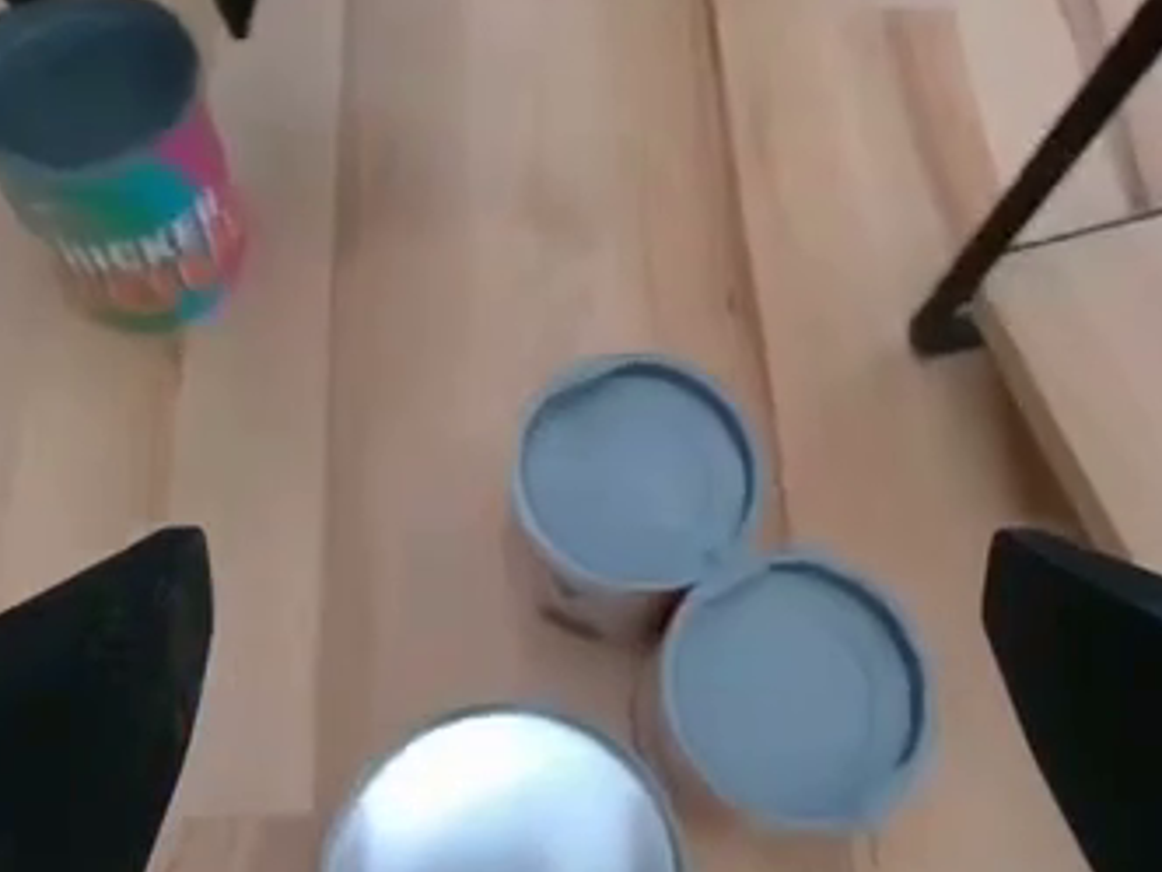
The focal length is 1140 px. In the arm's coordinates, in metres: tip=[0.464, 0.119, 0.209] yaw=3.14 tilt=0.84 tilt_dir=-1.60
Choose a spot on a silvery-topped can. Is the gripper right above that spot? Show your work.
Silvery-topped can: pixel (502, 863)
Going straight down, the gripper lands at: (549, 768)
Gap right in the image: about -0.009 m
Gap up in the image: about -0.017 m
Image right, in the arm's axes = (cos(yaw), sin(yaw)) = (cos(3.14), sin(3.14)) = (-1.000, 0.002)
Image up, in the arm's axes = (-sin(yaw), cos(yaw)) = (-0.002, -1.000)
Move = gap right * image right + gap up * image up = -0.009 * (-1.000, 0.002) + (-0.017) * (-0.002, -1.000) = (0.009, 0.017) m
Goal = tip + move = (0.464, 0.119) + (0.009, 0.017) = (0.473, 0.136) m
Distance to move = sqrt(0.009^2 + 0.017^2) = 0.019 m
Lined up (within 0.02 m)? 0.019 < 0.02, so yes
